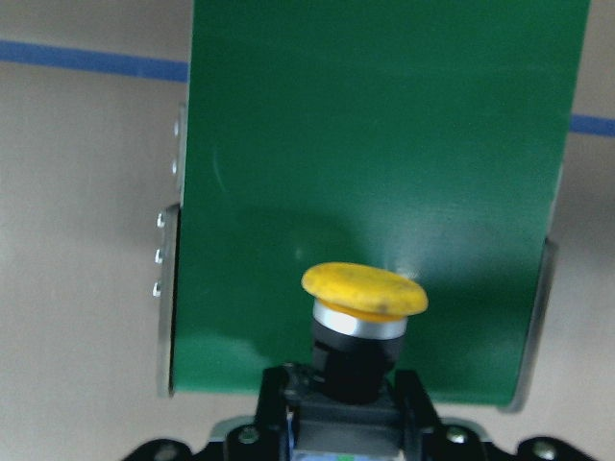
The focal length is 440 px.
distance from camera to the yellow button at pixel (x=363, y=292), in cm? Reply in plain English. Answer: The camera is separated from the yellow button at pixel (x=363, y=292) by 14.2 centimeters.
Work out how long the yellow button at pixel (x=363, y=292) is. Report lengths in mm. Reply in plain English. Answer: Taking its longest dimension, the yellow button at pixel (x=363, y=292) measures about 42 millimeters.
